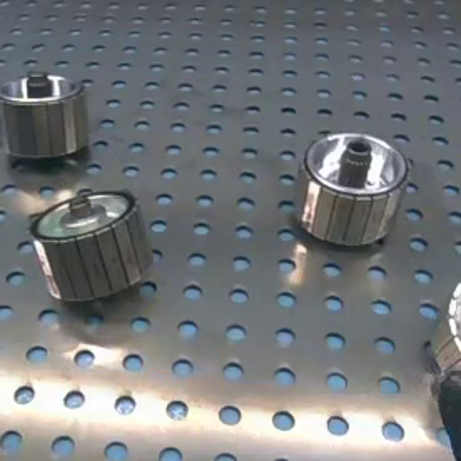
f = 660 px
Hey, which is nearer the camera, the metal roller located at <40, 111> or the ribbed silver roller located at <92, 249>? ribbed silver roller
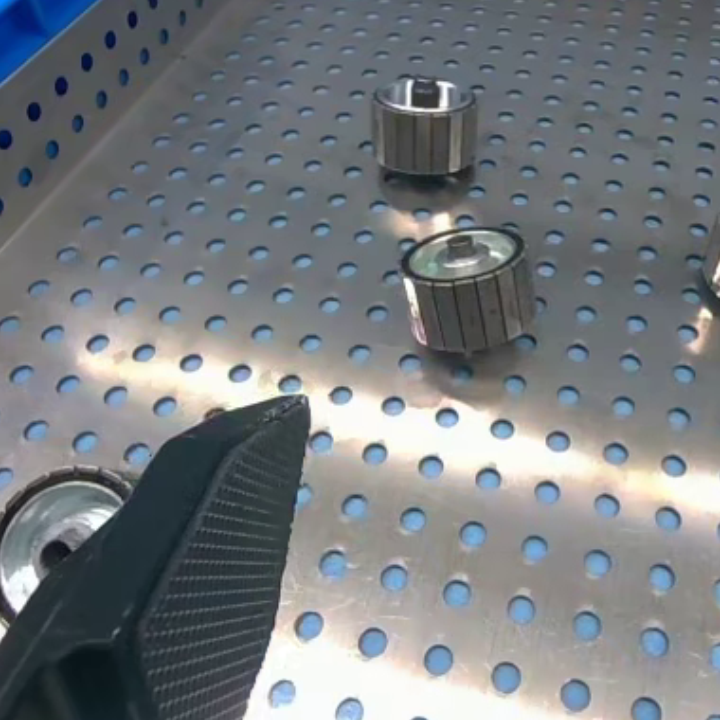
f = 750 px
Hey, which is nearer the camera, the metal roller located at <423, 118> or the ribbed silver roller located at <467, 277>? ribbed silver roller
